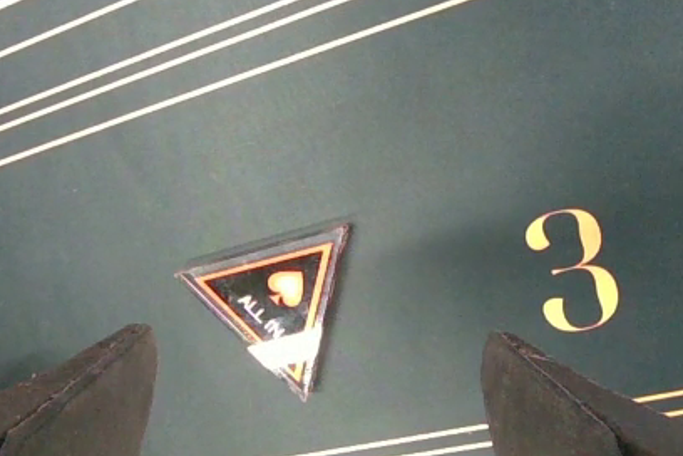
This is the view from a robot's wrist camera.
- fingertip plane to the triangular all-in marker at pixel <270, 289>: 7 cm
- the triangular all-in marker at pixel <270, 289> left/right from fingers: 2 cm to the left
